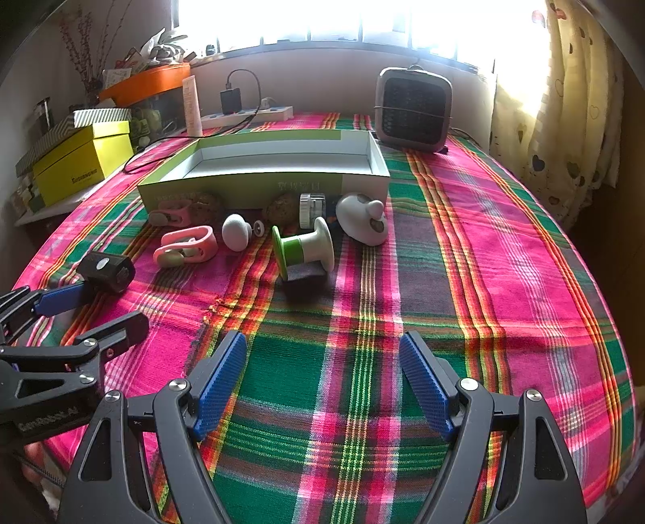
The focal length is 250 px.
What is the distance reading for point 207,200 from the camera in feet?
0.59

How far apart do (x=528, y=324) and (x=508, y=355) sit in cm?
3.5

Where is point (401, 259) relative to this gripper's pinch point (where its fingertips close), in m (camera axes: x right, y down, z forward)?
(0.055, -0.044, 0.035)

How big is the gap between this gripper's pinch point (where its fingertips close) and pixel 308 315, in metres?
0.01

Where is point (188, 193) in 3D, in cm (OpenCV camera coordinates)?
(-12.0, -7.0, 19.5)

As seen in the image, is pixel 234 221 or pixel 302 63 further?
pixel 302 63

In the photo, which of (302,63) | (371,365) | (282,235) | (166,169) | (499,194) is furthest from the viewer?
(302,63)

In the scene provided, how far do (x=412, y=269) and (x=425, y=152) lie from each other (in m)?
0.27

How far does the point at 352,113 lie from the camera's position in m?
0.56

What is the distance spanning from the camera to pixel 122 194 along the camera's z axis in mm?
266

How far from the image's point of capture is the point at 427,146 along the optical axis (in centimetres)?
32.1

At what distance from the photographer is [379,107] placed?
306mm

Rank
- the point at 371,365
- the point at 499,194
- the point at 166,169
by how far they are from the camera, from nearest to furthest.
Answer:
the point at 371,365, the point at 166,169, the point at 499,194

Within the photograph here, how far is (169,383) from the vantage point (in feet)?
0.22

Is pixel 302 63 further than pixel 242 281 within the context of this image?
Yes

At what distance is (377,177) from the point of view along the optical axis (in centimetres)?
17.8

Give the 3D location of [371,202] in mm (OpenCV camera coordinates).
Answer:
(36, -49, 170)

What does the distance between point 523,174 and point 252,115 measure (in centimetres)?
77.1

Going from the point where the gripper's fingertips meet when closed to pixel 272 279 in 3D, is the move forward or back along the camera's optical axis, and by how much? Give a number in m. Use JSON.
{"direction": "forward", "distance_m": 0.022}

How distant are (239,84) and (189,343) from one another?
0.73 metres

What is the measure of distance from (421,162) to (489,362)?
0.28 metres

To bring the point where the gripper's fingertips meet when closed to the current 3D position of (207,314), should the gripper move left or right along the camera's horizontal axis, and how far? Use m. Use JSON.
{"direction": "left", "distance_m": 0.067}

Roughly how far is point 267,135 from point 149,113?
1.573ft

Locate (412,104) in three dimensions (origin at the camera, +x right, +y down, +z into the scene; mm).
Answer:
(133, -242, 284)

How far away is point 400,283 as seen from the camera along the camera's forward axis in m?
0.15

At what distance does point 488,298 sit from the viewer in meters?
0.14

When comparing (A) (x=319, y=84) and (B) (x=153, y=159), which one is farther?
(A) (x=319, y=84)
